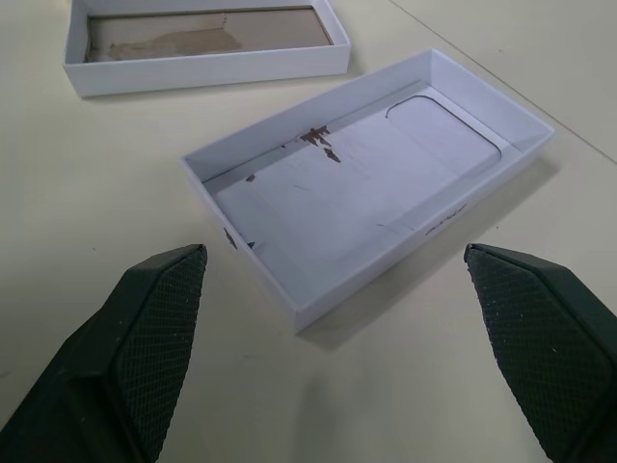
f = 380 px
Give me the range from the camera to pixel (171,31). From where the picture was taken, pixel (171,31) is about 294 millimeters away.
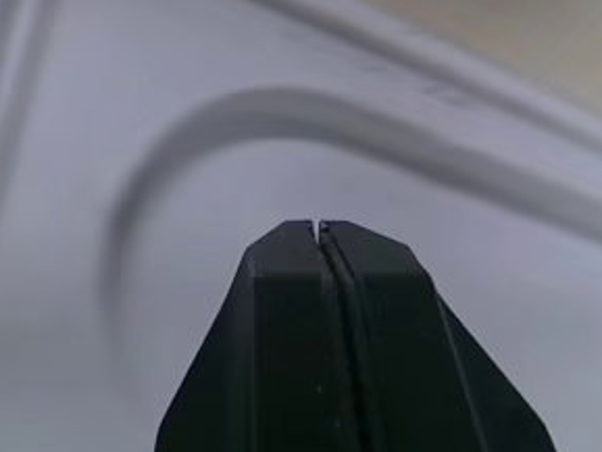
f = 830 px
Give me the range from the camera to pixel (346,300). From where the picture was taken, pixel (346,300) is about 73 millimeters away.
